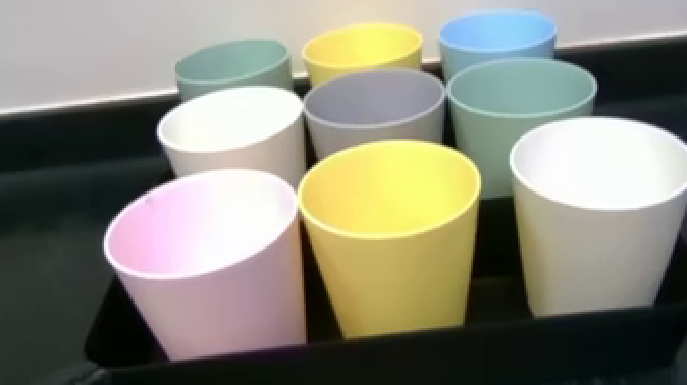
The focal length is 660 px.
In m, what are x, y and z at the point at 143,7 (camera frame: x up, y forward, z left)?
(0.125, 0.462, 0.134)

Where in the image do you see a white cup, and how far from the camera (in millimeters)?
[602,212], 233 millimeters

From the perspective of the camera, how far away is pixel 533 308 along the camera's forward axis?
290 mm

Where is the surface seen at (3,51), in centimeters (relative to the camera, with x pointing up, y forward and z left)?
(9.6, 47.4, 23.3)

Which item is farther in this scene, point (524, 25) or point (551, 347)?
point (524, 25)

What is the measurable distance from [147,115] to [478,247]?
0.906 feet

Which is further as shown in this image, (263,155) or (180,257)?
(263,155)

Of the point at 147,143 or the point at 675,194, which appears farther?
the point at 147,143

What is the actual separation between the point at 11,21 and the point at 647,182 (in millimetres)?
417

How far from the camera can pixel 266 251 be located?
24.1 centimetres

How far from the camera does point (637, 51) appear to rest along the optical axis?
0.47 meters

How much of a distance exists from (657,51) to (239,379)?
382 millimetres

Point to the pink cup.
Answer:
(208, 261)

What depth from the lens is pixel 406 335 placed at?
0.25 metres

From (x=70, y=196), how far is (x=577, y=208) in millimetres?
359

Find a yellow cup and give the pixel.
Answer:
(390, 233)

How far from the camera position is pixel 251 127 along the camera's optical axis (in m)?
0.35

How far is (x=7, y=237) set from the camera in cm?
43.4

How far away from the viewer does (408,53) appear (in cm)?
39.0

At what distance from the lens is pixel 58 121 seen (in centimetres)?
49.1
